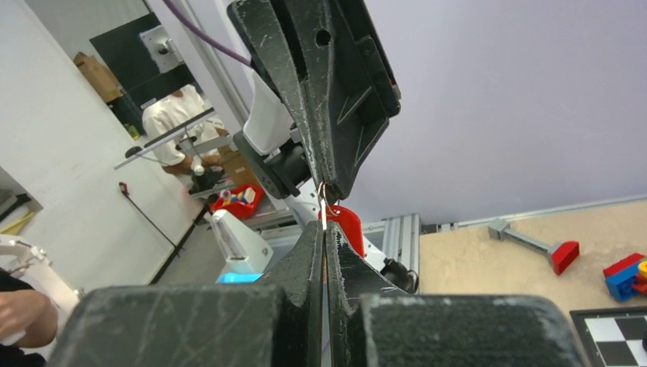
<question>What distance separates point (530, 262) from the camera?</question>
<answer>Approximately 633mm.</answer>
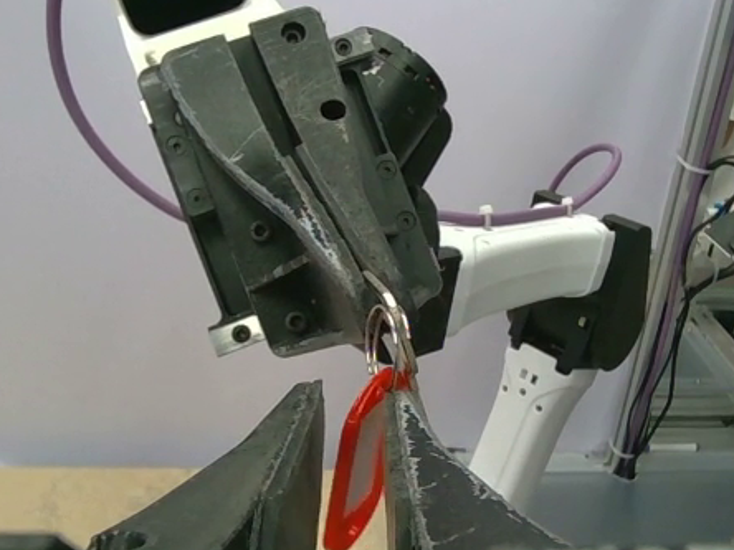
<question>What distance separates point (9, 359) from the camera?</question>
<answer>Approximately 867mm.</answer>
